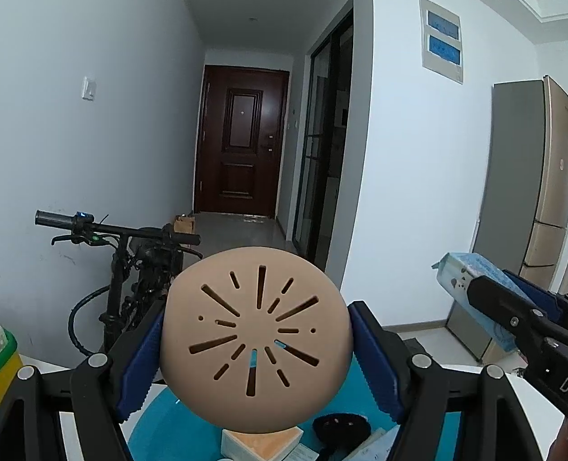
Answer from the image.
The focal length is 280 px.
Query: is the surface at (418,291) closer than 400 centimeters to the camera
Result: yep
Query: is the surface at (97,338) closer than 170 centimeters to the camera
Result: yep
Query: is the surface at (277,435) closer than 30 centimeters to the camera
Result: yep
Query: is the surface at (114,220) closer than 300 centimeters to the camera
Result: yep
Query: is the surface at (308,129) closer than 200 centimeters to the camera
Result: nope
Query: is the surface at (424,290) closer than 70 centimeters to the camera
Result: nope
